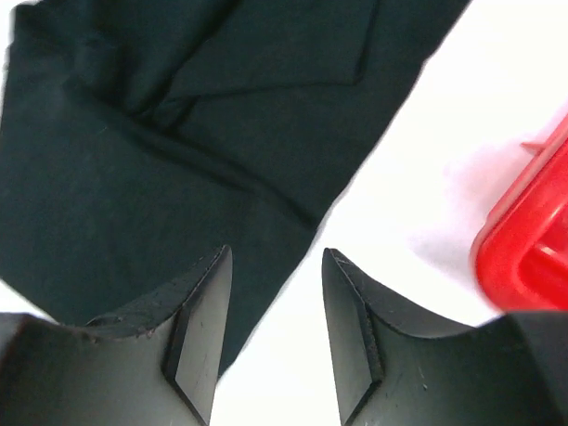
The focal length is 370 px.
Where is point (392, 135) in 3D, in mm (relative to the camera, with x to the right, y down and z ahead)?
(59, -43, 199)

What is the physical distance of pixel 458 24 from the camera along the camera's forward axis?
0.178 metres

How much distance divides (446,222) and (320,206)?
0.070m

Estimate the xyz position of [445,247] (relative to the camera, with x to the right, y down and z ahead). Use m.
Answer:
(0.090, 0.019, 0.203)

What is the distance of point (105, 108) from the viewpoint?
9.68 inches

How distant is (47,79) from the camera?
10.05 inches

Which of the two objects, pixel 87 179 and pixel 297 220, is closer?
pixel 297 220

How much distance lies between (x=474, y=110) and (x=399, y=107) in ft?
0.121

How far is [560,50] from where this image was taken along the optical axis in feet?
0.551

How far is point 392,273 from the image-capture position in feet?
0.705

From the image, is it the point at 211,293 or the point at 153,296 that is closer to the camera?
the point at 153,296

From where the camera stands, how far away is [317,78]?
0.199 metres

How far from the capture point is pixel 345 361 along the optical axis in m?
0.102

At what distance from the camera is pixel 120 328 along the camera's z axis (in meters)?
0.066

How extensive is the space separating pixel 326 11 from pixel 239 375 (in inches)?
9.48

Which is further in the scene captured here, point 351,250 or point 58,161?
point 58,161

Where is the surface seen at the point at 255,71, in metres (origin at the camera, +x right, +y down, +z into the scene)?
(-0.016, -0.082, 0.209)

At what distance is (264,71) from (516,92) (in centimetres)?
13.0

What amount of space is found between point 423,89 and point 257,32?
0.096 m

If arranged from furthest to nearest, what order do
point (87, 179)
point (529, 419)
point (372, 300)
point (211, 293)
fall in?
point (87, 179) > point (211, 293) > point (372, 300) > point (529, 419)

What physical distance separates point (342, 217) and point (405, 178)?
0.137 ft

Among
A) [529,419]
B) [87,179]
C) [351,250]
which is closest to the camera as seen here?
[529,419]

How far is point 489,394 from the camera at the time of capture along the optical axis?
1.57 inches
